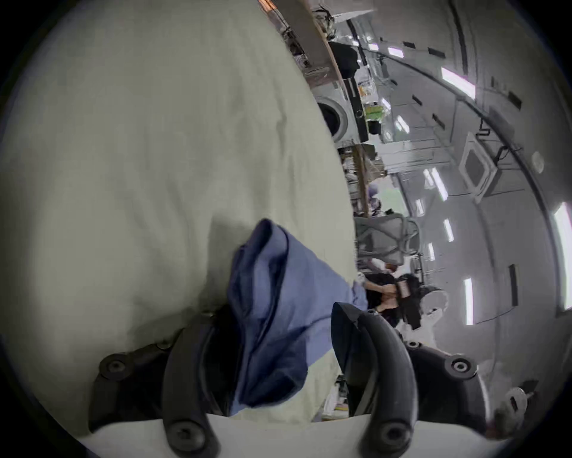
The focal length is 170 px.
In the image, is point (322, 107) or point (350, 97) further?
point (322, 107)

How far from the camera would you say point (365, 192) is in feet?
5.658

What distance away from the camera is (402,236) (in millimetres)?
1191

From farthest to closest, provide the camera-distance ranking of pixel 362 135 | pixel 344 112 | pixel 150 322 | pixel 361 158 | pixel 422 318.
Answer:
pixel 361 158, pixel 362 135, pixel 344 112, pixel 422 318, pixel 150 322

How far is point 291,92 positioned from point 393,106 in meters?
9.266

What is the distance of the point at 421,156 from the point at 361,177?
627.5 cm

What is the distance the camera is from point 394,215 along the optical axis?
1.217 meters

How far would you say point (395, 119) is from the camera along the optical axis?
5591 millimetres

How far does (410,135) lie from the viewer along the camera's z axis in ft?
16.900

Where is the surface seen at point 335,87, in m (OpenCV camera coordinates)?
(0.321, -0.934, 0.831)

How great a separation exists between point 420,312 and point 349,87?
125.8 cm

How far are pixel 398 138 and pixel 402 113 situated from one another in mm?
1469

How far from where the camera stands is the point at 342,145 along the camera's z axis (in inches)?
50.37

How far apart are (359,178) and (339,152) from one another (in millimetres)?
352

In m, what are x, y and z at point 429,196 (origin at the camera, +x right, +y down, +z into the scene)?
(6.620, -1.520, 5.951)

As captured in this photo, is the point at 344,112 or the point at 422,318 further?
the point at 344,112

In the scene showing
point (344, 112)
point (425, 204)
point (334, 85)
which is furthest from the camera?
point (425, 204)

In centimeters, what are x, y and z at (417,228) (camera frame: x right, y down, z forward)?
(110.0, -1.0, 115.2)

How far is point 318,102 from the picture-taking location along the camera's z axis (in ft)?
3.171

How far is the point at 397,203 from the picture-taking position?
4776mm

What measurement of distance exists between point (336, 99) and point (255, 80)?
1134 millimetres

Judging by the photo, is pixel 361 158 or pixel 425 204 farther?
pixel 425 204

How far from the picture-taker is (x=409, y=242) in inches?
46.39
